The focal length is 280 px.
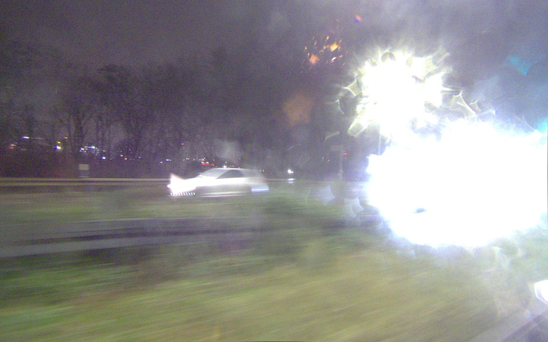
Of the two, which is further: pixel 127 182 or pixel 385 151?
pixel 385 151

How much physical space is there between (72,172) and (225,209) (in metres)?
14.0

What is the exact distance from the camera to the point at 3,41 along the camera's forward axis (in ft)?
3.83

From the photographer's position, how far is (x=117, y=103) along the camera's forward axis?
116ft

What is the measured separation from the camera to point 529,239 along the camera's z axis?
5.58 metres

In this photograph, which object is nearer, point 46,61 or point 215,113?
point 46,61

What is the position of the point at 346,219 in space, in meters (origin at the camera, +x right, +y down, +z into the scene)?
(1.18, 0.74, 4.70)

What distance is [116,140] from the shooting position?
34663 mm

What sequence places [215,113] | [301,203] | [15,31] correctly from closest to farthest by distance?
[15,31]
[301,203]
[215,113]

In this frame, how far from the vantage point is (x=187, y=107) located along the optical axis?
83.3 feet

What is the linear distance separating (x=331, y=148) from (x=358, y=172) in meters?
8.12

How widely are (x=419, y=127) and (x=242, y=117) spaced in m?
15.0

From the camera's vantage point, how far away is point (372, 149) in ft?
110

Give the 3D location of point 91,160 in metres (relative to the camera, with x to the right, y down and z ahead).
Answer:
(-9.51, -0.64, 14.50)

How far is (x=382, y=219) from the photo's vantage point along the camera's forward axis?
16.8 feet

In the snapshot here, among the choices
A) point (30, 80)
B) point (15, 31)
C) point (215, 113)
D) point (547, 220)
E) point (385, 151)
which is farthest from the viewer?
point (385, 151)

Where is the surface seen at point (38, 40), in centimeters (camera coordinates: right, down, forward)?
(-128, -69, 152)

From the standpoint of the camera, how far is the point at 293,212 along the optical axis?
13.6 feet

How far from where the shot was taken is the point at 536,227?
743 centimetres

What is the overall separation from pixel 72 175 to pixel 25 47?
15219mm

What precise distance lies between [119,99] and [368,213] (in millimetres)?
42954

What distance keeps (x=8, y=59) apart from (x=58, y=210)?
1.87m

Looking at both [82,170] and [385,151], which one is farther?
[385,151]
